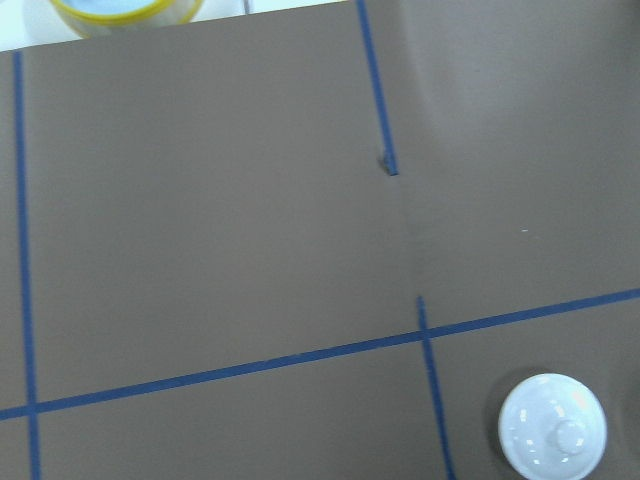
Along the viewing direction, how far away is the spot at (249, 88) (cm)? 52.2
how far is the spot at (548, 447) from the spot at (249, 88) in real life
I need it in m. 0.480
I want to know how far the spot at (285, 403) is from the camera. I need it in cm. 46.1
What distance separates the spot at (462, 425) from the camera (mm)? 462
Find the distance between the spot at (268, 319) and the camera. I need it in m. 0.476
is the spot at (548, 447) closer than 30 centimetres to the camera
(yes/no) No
